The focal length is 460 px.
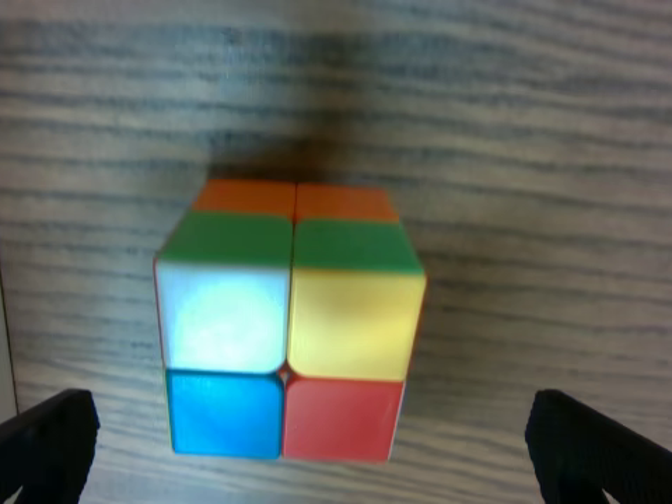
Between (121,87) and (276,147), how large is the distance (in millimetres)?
42

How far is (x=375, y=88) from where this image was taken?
0.12m

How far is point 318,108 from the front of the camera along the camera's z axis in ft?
0.38

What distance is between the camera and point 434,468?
0.18 m

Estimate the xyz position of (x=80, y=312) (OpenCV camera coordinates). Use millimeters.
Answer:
(-81, 19, 139)

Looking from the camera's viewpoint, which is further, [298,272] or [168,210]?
[168,210]

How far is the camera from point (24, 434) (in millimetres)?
70

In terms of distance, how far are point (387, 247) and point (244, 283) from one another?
0.03 m

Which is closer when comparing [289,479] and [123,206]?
[123,206]

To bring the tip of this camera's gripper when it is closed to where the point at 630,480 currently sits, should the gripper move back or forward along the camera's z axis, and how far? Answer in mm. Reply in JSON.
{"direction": "back", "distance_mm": 26}

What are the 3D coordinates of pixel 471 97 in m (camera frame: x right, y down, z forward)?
(0.034, -0.040, 0.119)

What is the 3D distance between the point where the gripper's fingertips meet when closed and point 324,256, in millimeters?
35

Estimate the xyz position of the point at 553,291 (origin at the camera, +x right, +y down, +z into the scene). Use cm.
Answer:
(6.8, 1.2, 14.6)

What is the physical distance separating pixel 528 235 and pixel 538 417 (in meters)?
0.06

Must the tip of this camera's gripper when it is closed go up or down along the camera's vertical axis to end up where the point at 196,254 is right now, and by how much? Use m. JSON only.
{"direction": "up", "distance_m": 0.034}

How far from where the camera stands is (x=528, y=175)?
0.423 ft

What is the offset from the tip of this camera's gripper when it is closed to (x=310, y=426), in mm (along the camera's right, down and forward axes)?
(1, 2, 1)

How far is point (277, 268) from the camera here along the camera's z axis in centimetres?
8.1

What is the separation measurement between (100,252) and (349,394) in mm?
87

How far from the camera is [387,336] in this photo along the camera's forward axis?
87 millimetres

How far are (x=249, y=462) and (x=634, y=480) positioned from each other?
137 mm

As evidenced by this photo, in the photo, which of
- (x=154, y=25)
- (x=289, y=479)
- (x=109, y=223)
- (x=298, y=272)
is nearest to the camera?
(x=298, y=272)

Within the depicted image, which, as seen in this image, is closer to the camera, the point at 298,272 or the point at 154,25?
the point at 298,272

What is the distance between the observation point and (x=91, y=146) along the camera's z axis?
0.12 m

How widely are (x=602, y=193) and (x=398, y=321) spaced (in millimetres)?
84

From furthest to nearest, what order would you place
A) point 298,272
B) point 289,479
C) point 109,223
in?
point 289,479
point 109,223
point 298,272

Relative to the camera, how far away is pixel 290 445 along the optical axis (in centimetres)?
9.8
